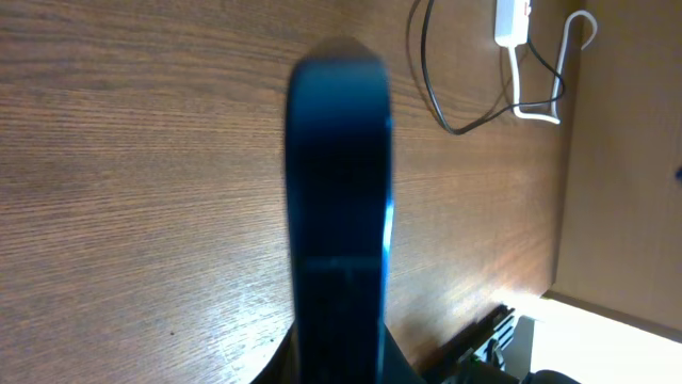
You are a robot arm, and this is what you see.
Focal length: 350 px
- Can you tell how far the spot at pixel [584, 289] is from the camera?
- Roughly 81.4 centimetres from the viewpoint.
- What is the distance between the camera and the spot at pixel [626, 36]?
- Its depth is about 73.1 centimetres.
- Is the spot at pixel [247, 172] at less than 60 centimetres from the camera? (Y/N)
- Y
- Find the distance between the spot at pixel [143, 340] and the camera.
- The spot at pixel [143, 340] sits about 20.0 centimetres away.
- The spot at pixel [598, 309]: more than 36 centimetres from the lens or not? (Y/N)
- Y
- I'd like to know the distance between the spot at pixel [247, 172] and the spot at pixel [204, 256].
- Around 6.1 centimetres, point to point.
